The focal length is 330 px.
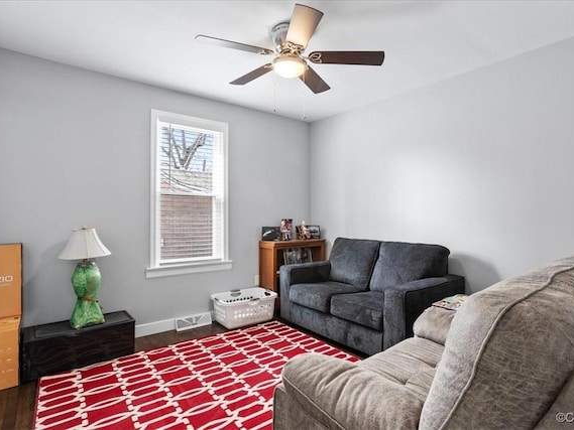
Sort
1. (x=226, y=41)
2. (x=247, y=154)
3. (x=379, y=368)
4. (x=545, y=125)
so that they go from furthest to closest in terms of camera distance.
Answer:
(x=247, y=154), (x=545, y=125), (x=226, y=41), (x=379, y=368)

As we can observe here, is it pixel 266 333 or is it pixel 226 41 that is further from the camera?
pixel 266 333

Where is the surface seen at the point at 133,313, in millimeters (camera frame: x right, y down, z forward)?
(-1549, 1000, 3354)

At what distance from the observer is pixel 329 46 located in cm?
263

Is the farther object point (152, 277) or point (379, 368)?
point (152, 277)

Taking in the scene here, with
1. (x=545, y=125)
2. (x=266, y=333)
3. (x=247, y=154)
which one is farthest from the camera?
(x=247, y=154)

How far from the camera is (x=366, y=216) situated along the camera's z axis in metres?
4.02

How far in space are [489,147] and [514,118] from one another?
0.97 feet

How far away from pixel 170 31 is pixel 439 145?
2.63 metres

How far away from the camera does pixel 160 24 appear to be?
2.36 m

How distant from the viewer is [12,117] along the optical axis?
9.13 feet

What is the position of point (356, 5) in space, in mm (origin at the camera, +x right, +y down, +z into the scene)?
(451, -1357, 2101)

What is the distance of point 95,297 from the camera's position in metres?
2.88

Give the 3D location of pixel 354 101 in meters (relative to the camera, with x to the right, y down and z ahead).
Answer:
(0.81, -1.36, 3.89)

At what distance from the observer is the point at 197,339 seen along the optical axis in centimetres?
327

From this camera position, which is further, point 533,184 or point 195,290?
point 195,290

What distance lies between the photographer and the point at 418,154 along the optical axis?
347 centimetres

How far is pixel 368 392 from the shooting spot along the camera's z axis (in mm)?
1056

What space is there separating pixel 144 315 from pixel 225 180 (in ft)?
5.62

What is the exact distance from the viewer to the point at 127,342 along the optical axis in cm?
290

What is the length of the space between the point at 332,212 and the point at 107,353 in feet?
9.71

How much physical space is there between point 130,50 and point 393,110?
270 cm

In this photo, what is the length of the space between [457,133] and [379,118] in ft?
3.22
